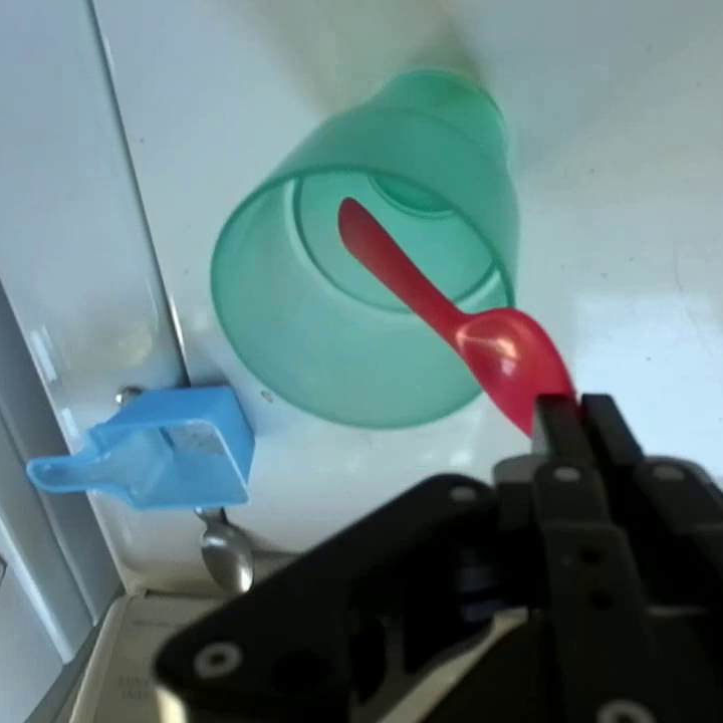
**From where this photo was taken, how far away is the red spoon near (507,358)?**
18.6 cm

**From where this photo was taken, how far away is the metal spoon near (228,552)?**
49.5 cm

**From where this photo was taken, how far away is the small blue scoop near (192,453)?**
45.1 cm

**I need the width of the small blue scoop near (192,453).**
7.0 cm

